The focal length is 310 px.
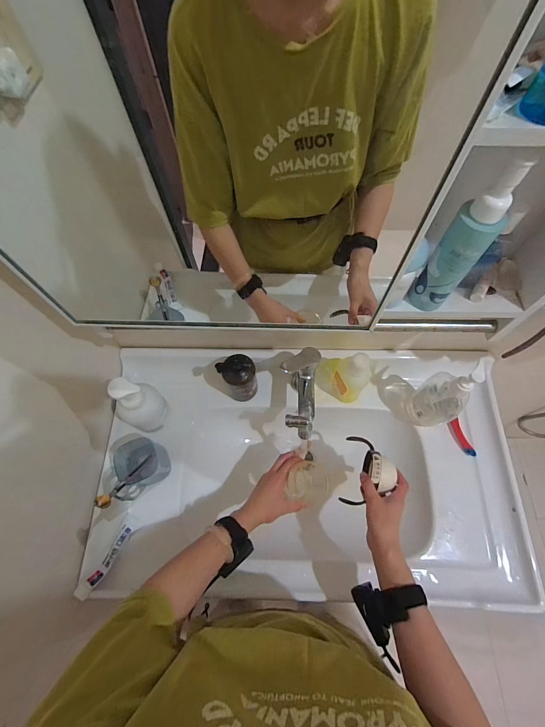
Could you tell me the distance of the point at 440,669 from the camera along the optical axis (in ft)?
1.20

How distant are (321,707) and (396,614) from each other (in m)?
0.17

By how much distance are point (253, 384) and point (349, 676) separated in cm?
44.7

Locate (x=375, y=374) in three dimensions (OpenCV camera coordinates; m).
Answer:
(0.231, 0.024, 0.704)

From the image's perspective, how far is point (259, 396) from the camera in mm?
756

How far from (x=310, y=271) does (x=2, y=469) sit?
29.44 inches

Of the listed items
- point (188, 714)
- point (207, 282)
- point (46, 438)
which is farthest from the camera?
point (207, 282)

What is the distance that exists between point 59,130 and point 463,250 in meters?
0.62

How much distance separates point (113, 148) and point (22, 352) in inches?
18.99

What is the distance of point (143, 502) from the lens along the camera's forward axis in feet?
2.00

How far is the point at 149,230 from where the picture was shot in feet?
2.71

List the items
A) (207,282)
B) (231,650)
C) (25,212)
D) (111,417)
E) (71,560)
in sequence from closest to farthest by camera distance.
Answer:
1. (231,650)
2. (25,212)
3. (71,560)
4. (111,417)
5. (207,282)

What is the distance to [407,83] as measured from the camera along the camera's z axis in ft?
1.66

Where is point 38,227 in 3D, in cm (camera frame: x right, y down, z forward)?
(-34.8, -20.1, 46.7)

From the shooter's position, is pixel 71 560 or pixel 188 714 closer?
pixel 188 714

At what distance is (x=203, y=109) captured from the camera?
51.3cm

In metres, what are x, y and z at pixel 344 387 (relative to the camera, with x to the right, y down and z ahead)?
(0.146, 0.049, 0.633)

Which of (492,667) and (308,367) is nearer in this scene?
(308,367)

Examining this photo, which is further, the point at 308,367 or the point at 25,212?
the point at 308,367

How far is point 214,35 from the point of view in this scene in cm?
44.9

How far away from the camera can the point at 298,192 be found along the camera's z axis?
63.6 cm

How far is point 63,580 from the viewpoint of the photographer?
52.7 cm

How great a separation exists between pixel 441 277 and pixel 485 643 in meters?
1.41
